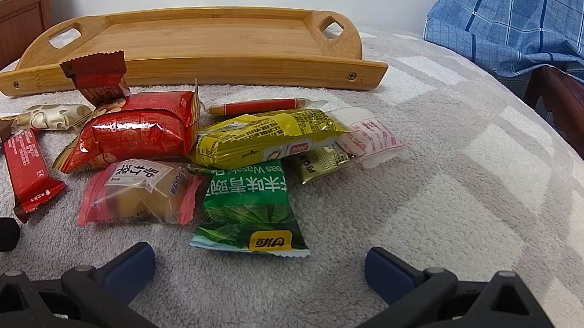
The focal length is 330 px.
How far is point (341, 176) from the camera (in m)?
0.191
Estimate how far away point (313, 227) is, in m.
0.164
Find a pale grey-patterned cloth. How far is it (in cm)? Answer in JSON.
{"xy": [489, 191], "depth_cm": 18.5}
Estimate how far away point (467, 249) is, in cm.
15.1
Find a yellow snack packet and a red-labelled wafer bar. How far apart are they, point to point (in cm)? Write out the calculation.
Yellow snack packet: at (245, 140), depth ≈ 14.6 cm
Red-labelled wafer bar: at (96, 74), depth ≈ 16.2 cm
Difference across the image ≈ 9.3 cm
Depth difference = 16.2 - 14.6 = 1.6 cm
Total distance = sqrt(difference across the image^2 + depth difference^2) = sqrt(9.3^2 + 1.6^2) = 9.4 cm
